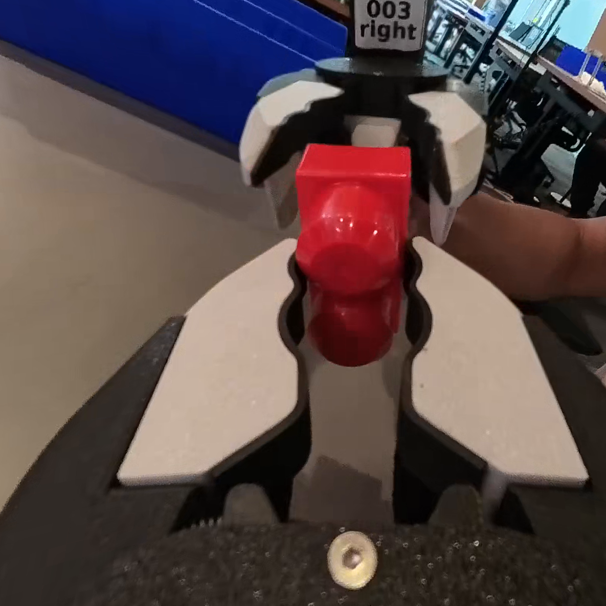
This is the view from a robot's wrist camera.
With the red block at <353, 239> set to zero depth, the surface at <581, 56> sits at 2178 millimetres.
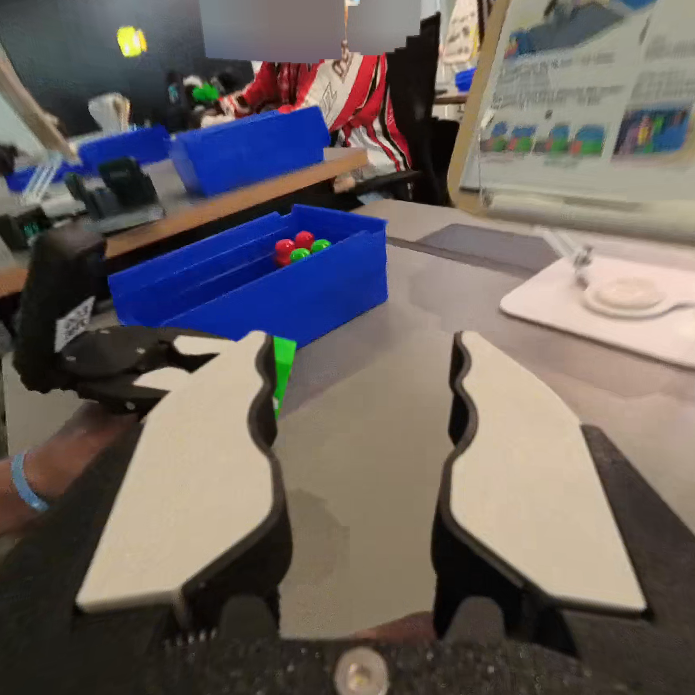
With the surface at <517, 415> set to zero depth, the surface at <409, 175> sits at 1285 millimetres.
